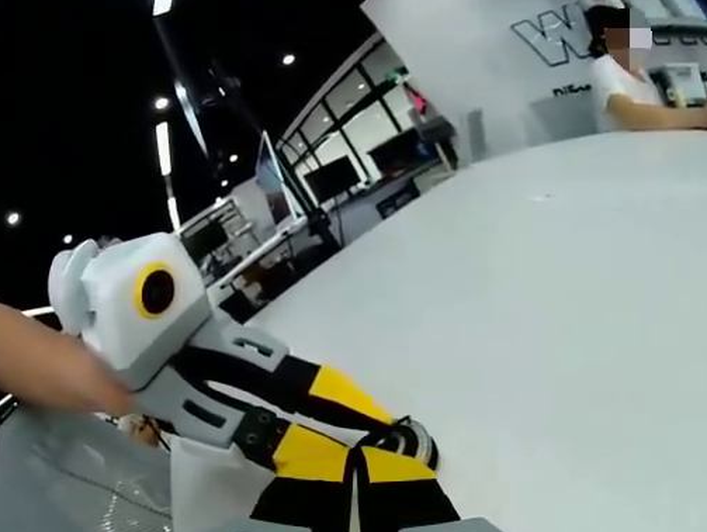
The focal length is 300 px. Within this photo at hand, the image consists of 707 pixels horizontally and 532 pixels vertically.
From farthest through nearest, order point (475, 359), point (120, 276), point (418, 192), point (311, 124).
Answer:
point (311, 124)
point (418, 192)
point (475, 359)
point (120, 276)

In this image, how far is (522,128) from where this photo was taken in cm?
181.0

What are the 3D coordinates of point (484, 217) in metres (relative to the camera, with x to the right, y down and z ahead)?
(0.204, -0.080, 0.431)

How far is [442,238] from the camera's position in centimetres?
44.1

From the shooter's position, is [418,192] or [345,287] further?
[418,192]

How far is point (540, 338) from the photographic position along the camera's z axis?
0.161 metres

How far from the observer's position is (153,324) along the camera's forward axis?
0.123m

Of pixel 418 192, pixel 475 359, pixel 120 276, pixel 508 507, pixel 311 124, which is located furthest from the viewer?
pixel 311 124

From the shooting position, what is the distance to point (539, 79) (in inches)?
61.23

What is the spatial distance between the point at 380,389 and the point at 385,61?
374.0 centimetres

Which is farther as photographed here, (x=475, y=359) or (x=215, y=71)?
(x=215, y=71)

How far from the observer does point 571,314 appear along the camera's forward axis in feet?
0.529

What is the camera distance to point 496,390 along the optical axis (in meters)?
0.146

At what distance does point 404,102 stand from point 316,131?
1.733 m

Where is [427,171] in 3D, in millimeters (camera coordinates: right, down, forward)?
(602, -786, 2295)

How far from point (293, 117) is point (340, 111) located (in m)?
0.813

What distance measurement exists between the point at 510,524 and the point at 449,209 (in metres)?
0.584

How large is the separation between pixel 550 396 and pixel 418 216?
581mm

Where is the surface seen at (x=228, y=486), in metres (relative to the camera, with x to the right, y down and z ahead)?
(-0.099, 0.167, 0.168)

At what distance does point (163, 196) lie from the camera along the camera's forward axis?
3841mm

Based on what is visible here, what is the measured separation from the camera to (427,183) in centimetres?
225.2

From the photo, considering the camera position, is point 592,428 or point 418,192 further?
point 418,192

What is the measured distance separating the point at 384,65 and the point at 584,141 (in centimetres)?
312.8
